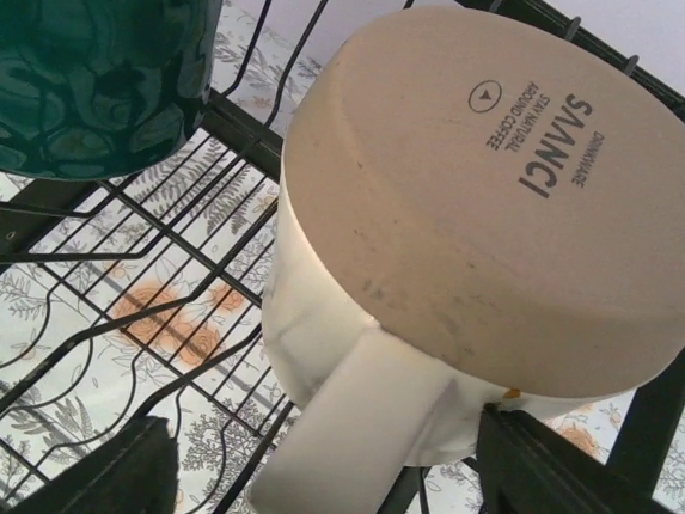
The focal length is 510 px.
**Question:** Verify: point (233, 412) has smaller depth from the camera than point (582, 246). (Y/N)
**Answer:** N

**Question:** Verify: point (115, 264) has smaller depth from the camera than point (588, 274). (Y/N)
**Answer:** N

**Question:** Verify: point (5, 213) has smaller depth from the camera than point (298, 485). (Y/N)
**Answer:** N

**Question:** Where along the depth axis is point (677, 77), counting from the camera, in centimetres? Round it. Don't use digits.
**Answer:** twenty-nine centimetres

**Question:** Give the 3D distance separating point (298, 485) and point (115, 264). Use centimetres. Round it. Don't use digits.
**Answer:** thirty-two centimetres

